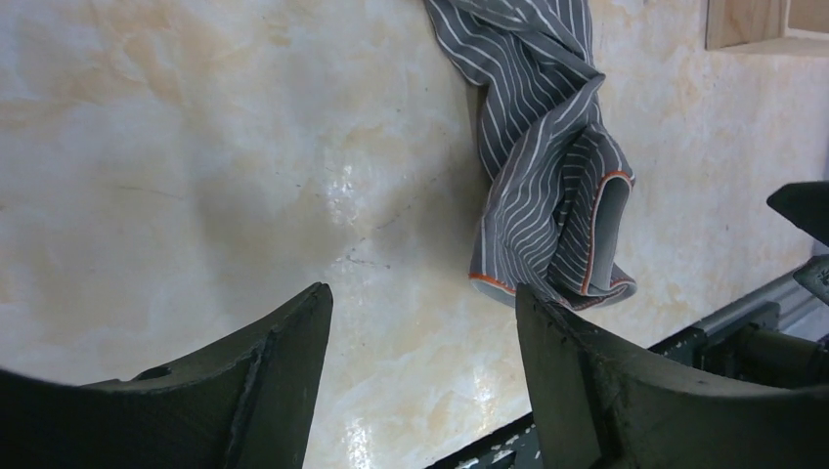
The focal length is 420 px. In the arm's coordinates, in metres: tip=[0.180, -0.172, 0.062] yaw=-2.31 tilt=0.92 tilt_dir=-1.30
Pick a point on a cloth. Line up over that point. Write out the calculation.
Cloth: pixel (516, 43)
Going straight down, the gripper lands at: (357, 265)
Error right in the picture ≈ 0.076 m
Error up in the picture ≈ 0.104 m
Picture right, in the arm's axes = (cos(yaw), sin(yaw)) = (cos(-2.31), sin(-2.31)) = (-0.674, -0.739)
Picture up, in the arm's axes = (-sin(yaw), cos(yaw)) = (0.739, -0.674)
Move = error right × picture right + error up × picture up = 0.076 × (-0.674, -0.739) + 0.104 × (0.739, -0.674) = (0.026, -0.126) m
Goal = tip + move = (0.180, -0.172) + (0.026, -0.126) = (0.206, -0.298) m
Length of the move = √(0.026² + (-0.126)²) = 0.129 m
Lined up before the move (within 0.02 m)? 0.129 ≥ 0.02, so no
